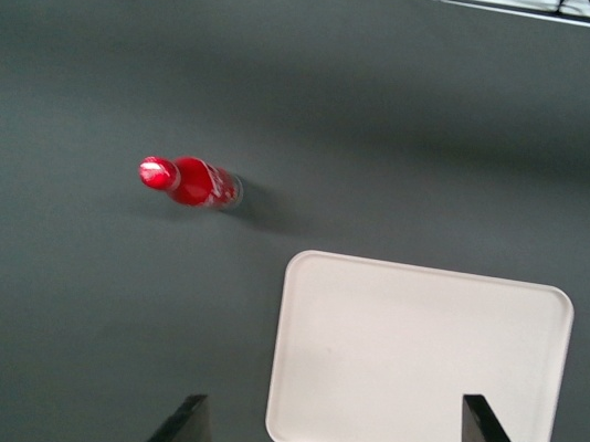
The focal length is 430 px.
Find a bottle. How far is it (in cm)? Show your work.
Pixel: (190, 180)
Opposite edges: (185, 203), (196, 158)
Apparent size = sqrt((196 - 185)^2 + (203 - 158)^2) = 46 px
Physical size ≈ 4.8 cm
Depth = focal length * physical size / apparent size = 430 * 4.8 / 46 = 44.9 cm
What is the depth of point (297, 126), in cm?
54.9
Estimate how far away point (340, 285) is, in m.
0.559
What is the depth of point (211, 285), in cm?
55.7
